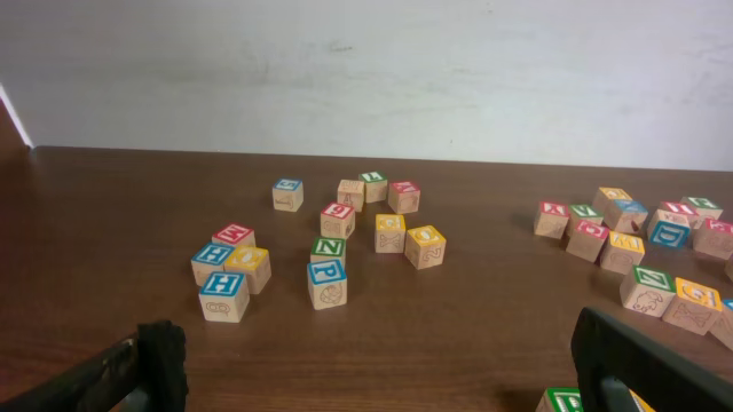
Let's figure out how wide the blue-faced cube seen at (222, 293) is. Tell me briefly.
The real width of the blue-faced cube seen at (222, 293) is roughly 4.0 centimeters.
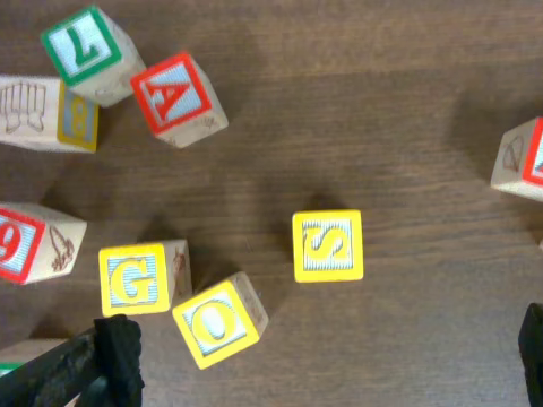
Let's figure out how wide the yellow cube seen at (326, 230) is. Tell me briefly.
The real width of the yellow cube seen at (326, 230) is roughly 3.0 centimeters.
